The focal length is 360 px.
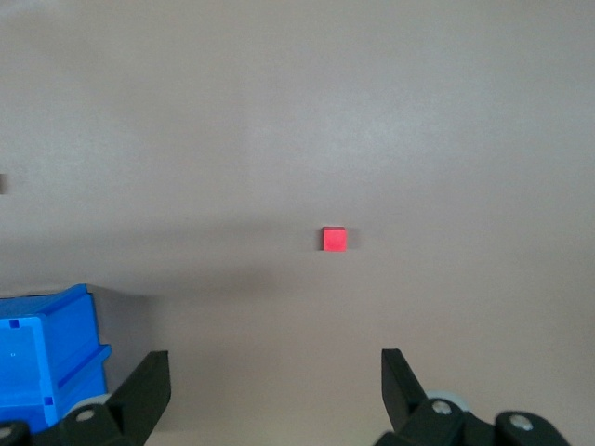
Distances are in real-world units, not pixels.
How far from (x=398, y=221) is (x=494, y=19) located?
1.140 ft

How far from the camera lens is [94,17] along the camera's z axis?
0.566 m

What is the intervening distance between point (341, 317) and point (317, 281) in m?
0.079

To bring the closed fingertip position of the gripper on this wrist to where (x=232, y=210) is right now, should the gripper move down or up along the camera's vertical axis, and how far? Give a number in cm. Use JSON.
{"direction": "up", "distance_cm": 8.3}

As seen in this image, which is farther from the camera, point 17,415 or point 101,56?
point 17,415

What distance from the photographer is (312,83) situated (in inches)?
22.68

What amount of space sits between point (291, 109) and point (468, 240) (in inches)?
14.54

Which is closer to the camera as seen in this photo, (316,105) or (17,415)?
(316,105)

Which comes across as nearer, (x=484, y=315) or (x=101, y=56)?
(x=101, y=56)

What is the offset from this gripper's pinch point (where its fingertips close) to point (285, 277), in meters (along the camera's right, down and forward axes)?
(-0.013, 0.032, 0.461)

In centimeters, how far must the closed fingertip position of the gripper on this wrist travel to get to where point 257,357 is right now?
52.0

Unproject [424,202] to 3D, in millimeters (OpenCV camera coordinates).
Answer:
(209, -38, 602)

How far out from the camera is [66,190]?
1.991 feet

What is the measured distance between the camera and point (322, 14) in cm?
56.0

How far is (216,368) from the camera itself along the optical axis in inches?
25.65

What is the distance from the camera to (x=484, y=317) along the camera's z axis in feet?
2.064

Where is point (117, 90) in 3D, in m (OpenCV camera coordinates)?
(-0.297, -0.219, 0.582)

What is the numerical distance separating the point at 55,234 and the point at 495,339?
2.610 ft

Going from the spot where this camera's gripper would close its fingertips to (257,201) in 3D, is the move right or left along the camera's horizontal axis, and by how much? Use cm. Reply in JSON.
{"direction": "left", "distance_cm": 6.1}

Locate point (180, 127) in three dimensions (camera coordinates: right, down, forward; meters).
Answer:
(-0.195, -0.159, 0.590)

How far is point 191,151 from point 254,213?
144 mm

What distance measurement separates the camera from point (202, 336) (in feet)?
2.109

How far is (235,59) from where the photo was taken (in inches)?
22.54

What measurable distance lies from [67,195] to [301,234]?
0.405 meters

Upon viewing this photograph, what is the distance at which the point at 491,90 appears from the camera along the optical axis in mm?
573
